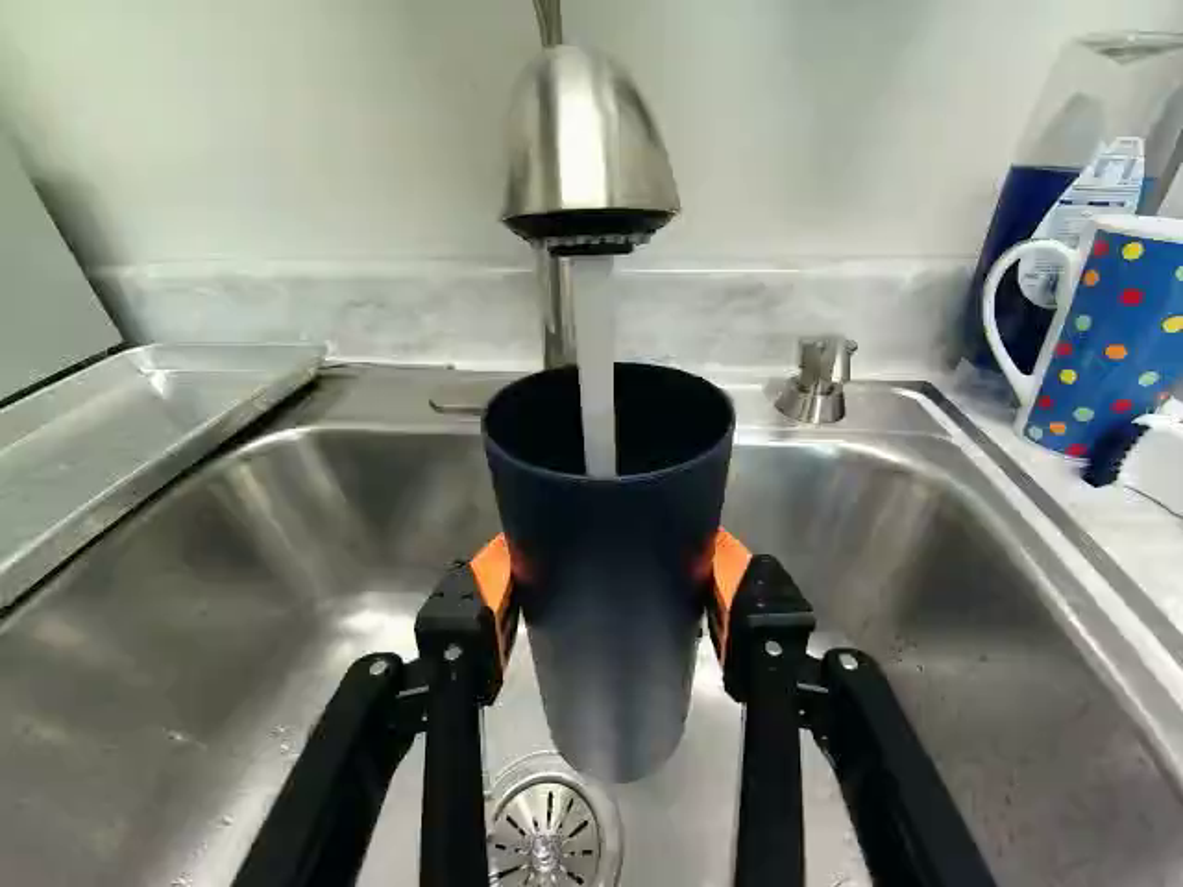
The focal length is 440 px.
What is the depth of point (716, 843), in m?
0.304
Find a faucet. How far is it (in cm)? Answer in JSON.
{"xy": [588, 148], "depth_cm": 11.2}
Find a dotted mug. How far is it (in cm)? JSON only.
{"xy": [1109, 333], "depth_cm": 25.6}
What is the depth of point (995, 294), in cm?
30.1
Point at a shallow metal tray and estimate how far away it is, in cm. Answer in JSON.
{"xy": [139, 444], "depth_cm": 42.8}
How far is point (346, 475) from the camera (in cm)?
38.6
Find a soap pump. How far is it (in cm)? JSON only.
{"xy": [816, 379], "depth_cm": 33.6}
